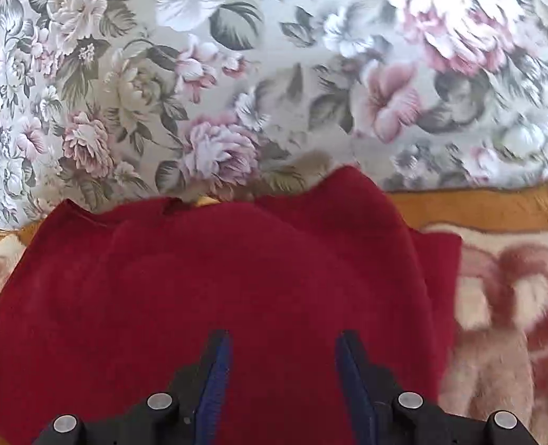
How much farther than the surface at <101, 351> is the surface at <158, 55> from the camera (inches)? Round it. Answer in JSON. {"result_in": 3}
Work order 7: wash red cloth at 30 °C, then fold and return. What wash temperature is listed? 30 °C
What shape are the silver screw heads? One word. Round
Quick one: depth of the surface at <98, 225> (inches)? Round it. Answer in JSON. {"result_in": 12}
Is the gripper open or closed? The gripper is open.
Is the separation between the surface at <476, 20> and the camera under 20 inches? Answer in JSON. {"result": true}
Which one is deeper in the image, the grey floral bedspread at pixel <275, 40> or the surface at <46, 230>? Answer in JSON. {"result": "surface at <46, 230>"}
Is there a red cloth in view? Yes, a red cloth is in view.
